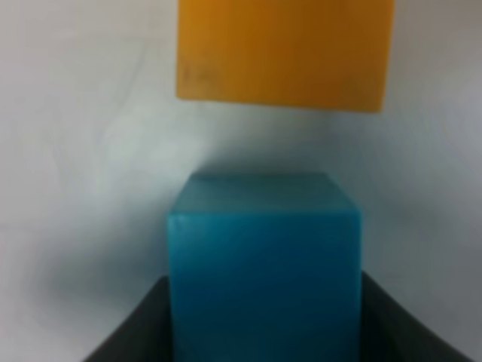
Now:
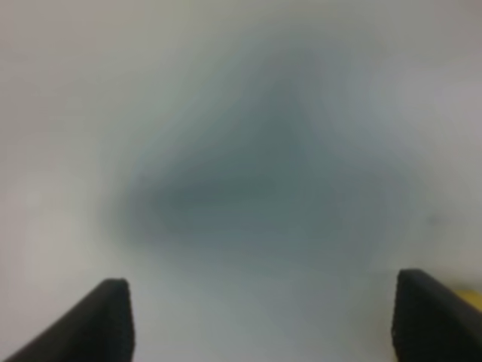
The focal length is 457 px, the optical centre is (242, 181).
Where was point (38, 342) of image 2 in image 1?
on the gripper
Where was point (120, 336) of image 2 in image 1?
on the gripper
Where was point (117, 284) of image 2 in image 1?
on the gripper
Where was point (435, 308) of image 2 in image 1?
on the gripper
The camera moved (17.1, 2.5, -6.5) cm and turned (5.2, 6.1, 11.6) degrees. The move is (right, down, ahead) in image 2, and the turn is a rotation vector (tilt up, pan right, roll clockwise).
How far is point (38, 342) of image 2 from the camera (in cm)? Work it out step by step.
Match in image 1: it moves with the camera, so can't triangulate
Depth ≈ 8.8 cm
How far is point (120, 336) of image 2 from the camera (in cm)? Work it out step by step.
Match in image 1: it moves with the camera, so can't triangulate
Depth ≈ 10.9 cm
